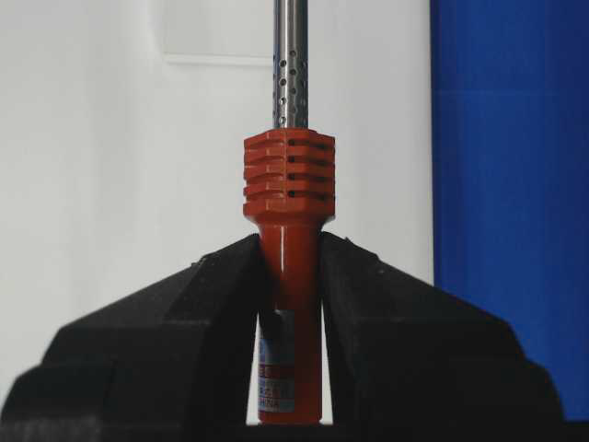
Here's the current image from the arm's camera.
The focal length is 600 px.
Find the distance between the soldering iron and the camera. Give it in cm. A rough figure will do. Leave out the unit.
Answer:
15
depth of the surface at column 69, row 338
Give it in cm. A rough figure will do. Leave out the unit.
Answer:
8
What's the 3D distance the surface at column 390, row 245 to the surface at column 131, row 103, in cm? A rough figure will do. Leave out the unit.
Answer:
15
